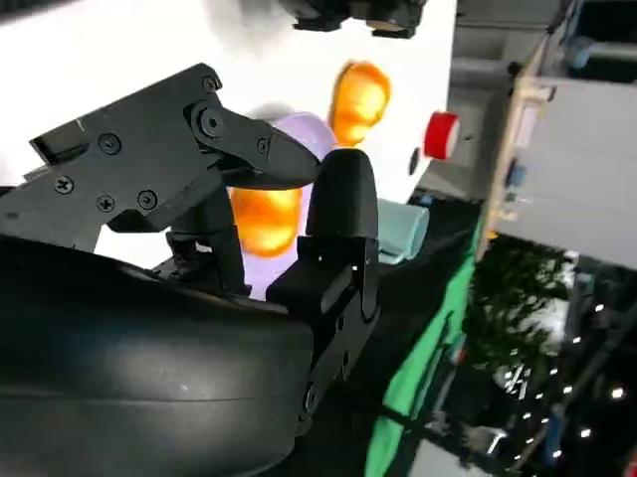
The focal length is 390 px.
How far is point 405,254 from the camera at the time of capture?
0.558 m

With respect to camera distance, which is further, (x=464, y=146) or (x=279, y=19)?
(x=464, y=146)

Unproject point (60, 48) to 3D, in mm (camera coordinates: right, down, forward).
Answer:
(-127, -96, 190)

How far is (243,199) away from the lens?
12.66 inches

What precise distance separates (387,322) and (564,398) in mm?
4164

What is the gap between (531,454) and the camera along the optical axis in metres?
3.869

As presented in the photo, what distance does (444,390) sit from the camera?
1.470 metres

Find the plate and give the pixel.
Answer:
(298,134)

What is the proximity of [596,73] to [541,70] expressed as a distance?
0.862 feet

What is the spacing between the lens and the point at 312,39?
0.370m

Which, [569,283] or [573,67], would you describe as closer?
[573,67]

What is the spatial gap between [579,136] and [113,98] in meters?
2.543

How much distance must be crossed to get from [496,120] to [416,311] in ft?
5.210

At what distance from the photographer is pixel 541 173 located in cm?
238.2

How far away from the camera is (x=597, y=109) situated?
2031 mm

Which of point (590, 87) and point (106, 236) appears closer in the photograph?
point (106, 236)

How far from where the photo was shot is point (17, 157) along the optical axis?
0.188 metres

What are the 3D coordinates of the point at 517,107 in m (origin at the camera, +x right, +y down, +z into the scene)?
(0.998, -0.679, 1.949)
